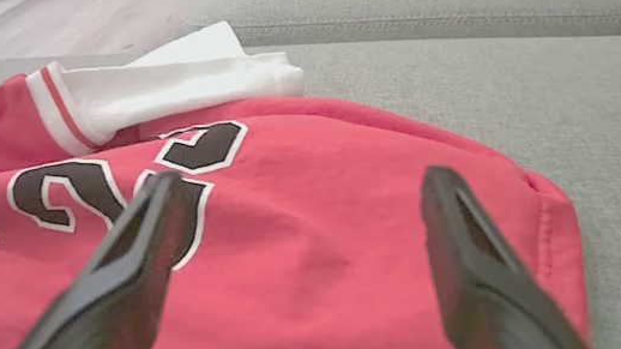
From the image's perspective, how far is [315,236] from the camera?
0.211 metres

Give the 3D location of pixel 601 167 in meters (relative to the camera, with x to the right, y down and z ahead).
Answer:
(0.135, -0.004, 0.277)

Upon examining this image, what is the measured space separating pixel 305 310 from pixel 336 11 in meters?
0.469

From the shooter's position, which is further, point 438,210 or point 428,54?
point 428,54

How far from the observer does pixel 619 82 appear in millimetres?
351

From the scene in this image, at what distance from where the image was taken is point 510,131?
1.005 feet

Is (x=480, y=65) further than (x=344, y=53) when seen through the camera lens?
No

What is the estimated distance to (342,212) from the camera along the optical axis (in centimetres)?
22.4

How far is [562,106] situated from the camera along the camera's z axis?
32.6cm

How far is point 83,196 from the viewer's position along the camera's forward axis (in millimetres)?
226

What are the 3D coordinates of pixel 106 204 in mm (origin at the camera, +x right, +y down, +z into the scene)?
(-78, 11, 224)

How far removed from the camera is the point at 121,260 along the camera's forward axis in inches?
3.41

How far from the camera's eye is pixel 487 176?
0.792ft

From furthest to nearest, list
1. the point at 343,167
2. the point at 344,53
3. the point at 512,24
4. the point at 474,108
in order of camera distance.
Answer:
1. the point at 512,24
2. the point at 344,53
3. the point at 474,108
4. the point at 343,167

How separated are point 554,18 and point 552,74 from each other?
242 mm

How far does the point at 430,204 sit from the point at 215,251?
4.95 inches

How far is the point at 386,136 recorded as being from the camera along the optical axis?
10.07 inches

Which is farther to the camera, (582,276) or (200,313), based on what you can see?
(582,276)

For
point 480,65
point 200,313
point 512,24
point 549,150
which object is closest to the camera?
point 200,313

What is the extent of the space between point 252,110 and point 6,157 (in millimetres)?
112

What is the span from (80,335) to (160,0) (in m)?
1.878

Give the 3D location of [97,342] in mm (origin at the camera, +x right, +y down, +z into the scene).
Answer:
(-27, 21, 75)
